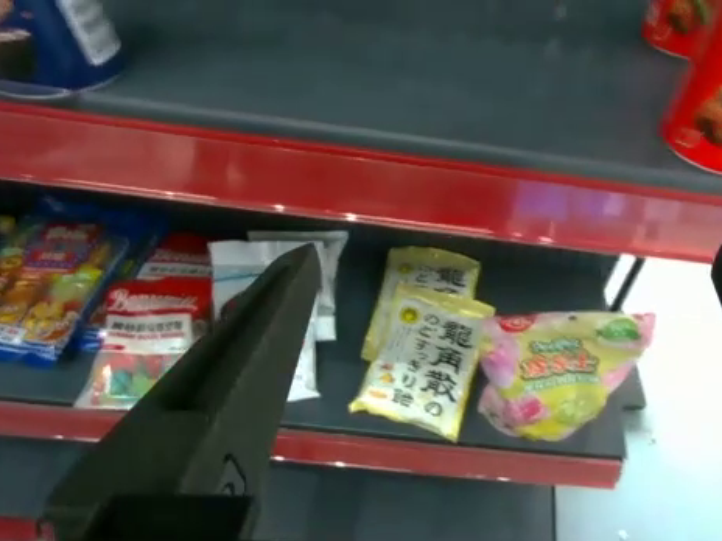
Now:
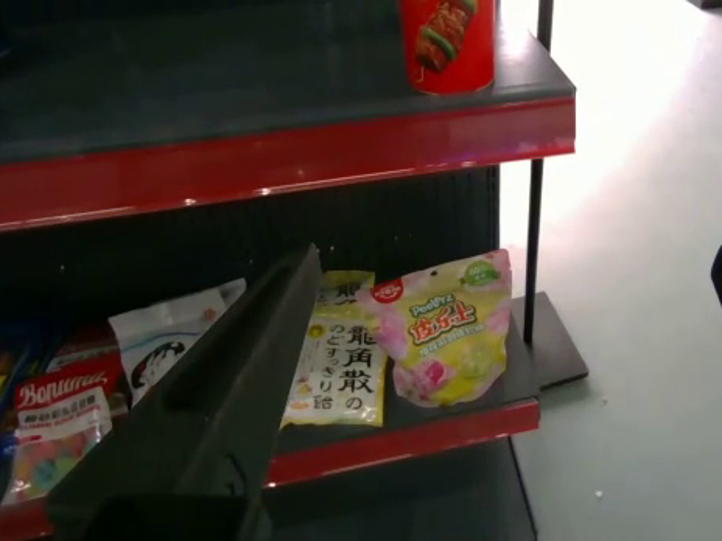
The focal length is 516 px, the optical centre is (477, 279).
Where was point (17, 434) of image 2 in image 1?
[102, 336]
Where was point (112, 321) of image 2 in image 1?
[211, 246]
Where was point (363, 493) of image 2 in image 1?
hidden
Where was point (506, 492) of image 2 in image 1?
[537, 510]
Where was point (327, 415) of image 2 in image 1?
[404, 413]
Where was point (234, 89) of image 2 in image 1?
[451, 85]
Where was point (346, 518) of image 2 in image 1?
[375, 486]
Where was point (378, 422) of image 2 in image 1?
[453, 436]
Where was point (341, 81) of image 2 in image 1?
[580, 111]
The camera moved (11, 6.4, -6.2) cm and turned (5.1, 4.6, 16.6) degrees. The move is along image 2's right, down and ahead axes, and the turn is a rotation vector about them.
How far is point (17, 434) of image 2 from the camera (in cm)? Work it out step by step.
In image 1: (102, 336)
Lens distortion: small
With the camera's turn undone = (102, 336) rotated by (-5.1, -4.6, -16.6) degrees = (67, 509)
Parallax in y = 509 − 434 = 75 px
Pixels from centre = 509 − 279 = 230 px
Depth = (focal length × move down − pixels from centre × move ahead) / parallax = (516 × 6.4 − 230 × (-6.2)) / 75 = (3302.4 − (-1426)) / 75 = 4728.4 / 75 = 63.0 cm
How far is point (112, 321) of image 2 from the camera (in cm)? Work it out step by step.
In image 1: (211, 246)
Lens distortion: small
With the camera's turn undone = (211, 246) rotated by (-5.1, -4.6, -16.6) degrees = (164, 378)
Parallax in y = 378 − 321 = 57 px
Pixels from centre = 378 − 279 = 99 px
Depth = (focal length × move down − pixels from centre × move ahead) / parallax = (516 × 6.4 − 99 × (-6.2)) / 57 = (3302.4 − (-613.8)) / 57 = 3916.2 / 57 = 68.7 cm
